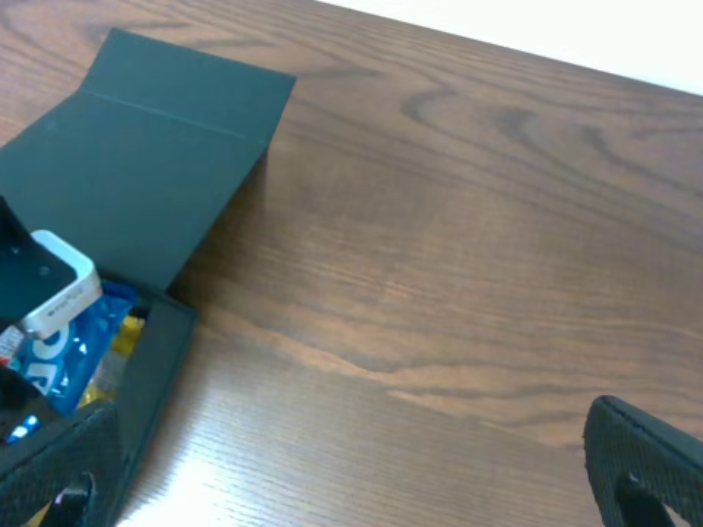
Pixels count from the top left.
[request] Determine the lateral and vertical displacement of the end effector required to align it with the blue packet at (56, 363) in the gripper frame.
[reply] 17.4 cm left and 10.1 cm down
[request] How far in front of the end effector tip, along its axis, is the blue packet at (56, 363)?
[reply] ~15.7 cm
